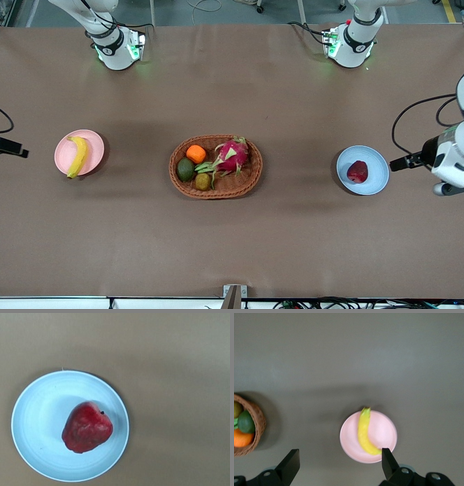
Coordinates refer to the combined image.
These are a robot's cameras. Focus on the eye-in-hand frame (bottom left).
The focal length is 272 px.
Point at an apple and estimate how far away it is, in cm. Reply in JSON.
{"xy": [87, 427], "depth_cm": 38.4}
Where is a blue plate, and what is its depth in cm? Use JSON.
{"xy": [36, 433], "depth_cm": 48.2}
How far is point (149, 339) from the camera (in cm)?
44.2
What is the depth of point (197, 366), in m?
0.452
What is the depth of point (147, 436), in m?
0.484
